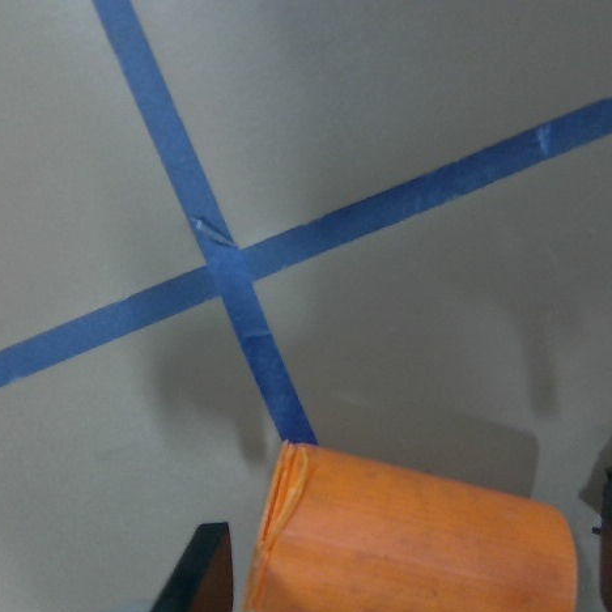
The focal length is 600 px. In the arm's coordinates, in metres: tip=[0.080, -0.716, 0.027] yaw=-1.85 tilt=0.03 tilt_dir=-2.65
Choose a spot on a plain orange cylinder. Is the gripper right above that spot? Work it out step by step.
Plain orange cylinder: at (368, 543)
Spot straight below the gripper: (411, 533)
Error right in the image ≈ -0.011 m
Error up in the image ≈ 0.003 m
Image right, in the arm's axes = (cos(yaw), sin(yaw)) = (cos(-1.85), sin(-1.85)) = (-0.276, -0.961)
Image up, in the arm's axes = (-sin(yaw), cos(yaw)) = (0.961, -0.276)
Move = error right × image right + error up × image up = -0.011 × (-0.276, -0.961) + 0.003 × (0.961, -0.276) = (0.006, 0.010) m
New position = tip + move = (0.080, -0.716) + (0.006, 0.010) = (0.086, -0.706) m
Distance to move = √(0.006² + 0.010²) = 0.012 m
Lined up (within 0.02 m)? 0.012 < 0.02, so yes
